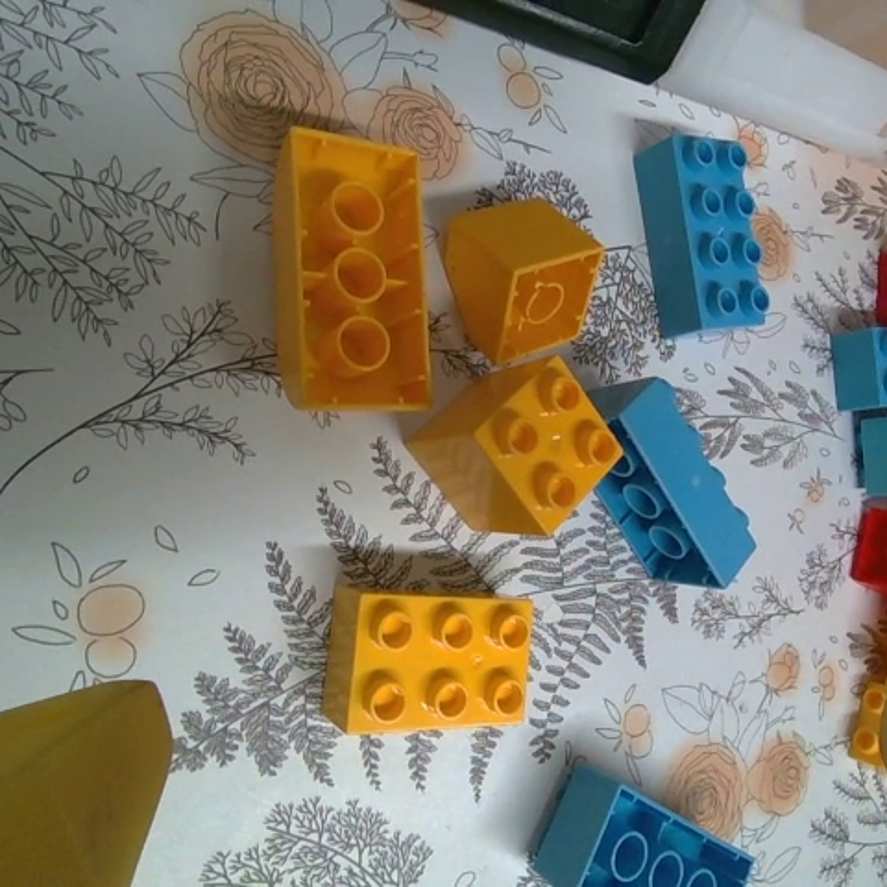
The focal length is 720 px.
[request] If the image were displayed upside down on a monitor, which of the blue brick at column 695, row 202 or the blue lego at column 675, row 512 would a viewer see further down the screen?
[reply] The blue brick
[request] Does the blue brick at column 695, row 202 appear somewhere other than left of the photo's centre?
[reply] Yes
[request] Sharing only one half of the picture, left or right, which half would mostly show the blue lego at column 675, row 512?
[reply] Right
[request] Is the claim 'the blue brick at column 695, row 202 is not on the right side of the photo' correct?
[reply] No
